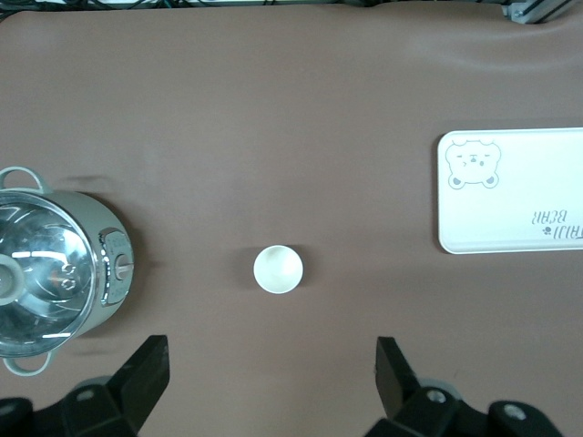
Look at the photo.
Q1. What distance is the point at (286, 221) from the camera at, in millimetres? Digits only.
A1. 641

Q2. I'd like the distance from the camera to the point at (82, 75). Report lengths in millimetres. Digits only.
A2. 624

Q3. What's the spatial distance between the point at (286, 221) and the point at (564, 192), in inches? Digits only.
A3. 20.2

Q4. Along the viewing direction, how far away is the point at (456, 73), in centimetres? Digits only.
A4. 63.5

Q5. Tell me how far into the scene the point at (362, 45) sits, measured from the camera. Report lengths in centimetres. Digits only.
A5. 63.0

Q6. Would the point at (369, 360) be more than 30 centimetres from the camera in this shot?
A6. Yes.

